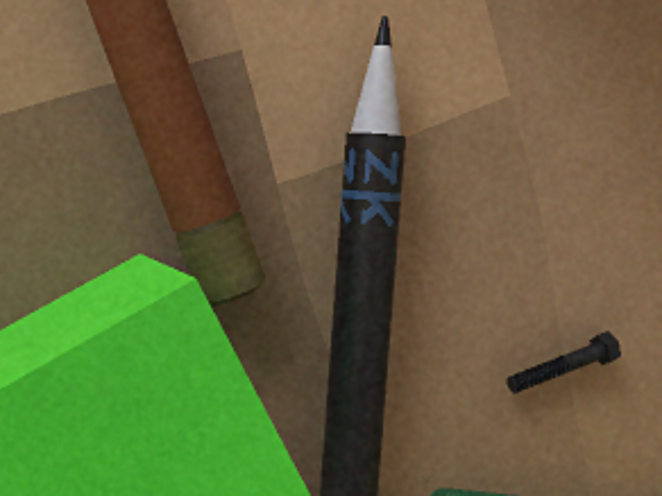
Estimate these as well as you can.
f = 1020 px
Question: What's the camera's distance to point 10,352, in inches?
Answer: 6.2 inches

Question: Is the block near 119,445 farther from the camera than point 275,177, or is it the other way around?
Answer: point 275,177

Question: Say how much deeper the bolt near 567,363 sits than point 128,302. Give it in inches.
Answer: 2.5 inches

